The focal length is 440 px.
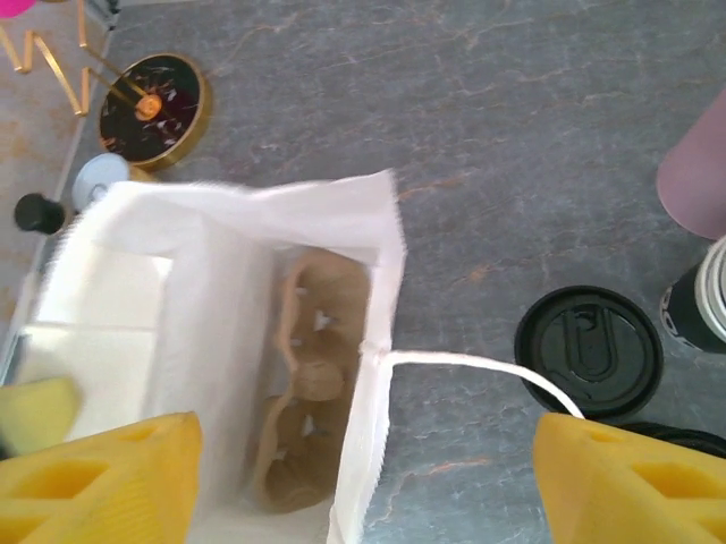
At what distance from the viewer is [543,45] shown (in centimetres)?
46.4

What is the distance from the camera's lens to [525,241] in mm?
422

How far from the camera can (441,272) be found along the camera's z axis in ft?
1.43

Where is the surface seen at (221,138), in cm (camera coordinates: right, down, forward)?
(-17.8, -15.8, 53.8)

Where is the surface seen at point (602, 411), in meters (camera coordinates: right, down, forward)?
(0.145, 0.088, 0.270)

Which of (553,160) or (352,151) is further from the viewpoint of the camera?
(352,151)

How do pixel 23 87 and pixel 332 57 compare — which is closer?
pixel 332 57

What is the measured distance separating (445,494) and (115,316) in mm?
317

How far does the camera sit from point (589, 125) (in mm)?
432

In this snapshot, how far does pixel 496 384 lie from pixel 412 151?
251 mm

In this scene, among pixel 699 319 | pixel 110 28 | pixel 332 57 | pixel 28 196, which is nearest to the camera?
pixel 699 319

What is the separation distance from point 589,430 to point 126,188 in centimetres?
19.0

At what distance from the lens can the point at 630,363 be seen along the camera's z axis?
10.66 inches

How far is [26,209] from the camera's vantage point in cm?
44.7

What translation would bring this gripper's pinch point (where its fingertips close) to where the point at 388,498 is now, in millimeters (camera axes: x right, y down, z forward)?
(19, 173, 305)

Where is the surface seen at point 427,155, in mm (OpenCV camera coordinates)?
(63, -119, 467)

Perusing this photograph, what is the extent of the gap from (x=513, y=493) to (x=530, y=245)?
0.724ft

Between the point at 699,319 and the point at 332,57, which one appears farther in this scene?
the point at 332,57

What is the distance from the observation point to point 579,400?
272mm

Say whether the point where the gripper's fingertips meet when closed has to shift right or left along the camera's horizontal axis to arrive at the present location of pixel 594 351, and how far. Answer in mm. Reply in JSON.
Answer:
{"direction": "right", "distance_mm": 142}

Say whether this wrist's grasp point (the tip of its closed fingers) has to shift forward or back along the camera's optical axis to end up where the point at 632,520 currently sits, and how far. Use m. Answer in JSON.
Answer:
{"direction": "back", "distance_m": 0.032}

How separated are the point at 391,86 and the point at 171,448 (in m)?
0.48

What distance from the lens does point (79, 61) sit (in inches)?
26.16

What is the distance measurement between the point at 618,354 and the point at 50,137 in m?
0.75

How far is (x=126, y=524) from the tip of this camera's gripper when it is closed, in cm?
4.6

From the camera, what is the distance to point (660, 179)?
39.6cm

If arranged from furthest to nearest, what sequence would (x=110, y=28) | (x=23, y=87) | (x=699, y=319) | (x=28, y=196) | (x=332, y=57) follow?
1. (x=110, y=28)
2. (x=23, y=87)
3. (x=332, y=57)
4. (x=28, y=196)
5. (x=699, y=319)
